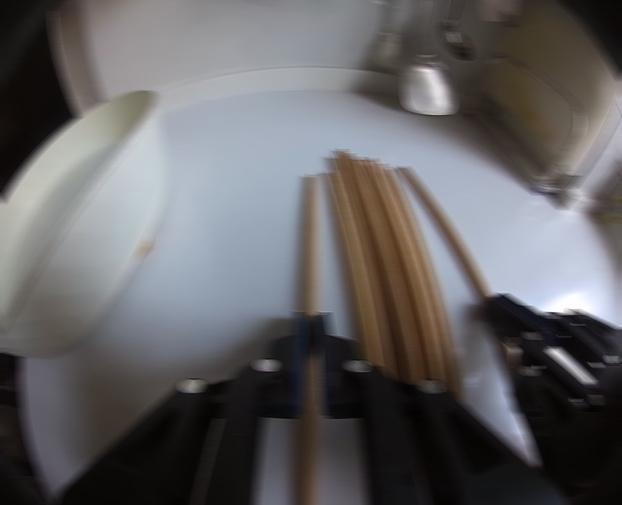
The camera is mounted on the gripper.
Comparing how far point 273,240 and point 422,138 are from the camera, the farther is point 422,138.
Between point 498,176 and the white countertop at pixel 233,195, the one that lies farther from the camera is point 498,176.
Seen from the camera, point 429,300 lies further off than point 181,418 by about 83 millimeters.
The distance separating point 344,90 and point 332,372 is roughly 393 millimeters.
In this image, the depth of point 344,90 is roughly 313 millimeters.
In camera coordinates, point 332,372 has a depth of 77 millimeters.
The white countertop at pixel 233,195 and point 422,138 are 237 millimeters apart.
